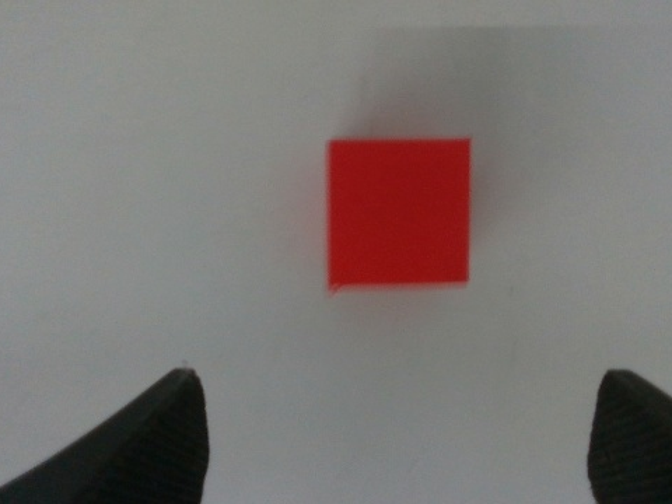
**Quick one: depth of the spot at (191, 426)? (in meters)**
0.109 meters

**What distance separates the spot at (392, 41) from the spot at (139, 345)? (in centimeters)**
16.4 centimeters

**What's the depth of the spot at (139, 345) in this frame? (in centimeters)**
27.0 centimeters

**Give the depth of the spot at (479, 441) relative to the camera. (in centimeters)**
27.7 centimeters

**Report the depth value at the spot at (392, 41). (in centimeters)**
25.9 centimeters

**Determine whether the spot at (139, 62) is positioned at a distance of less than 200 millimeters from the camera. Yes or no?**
no

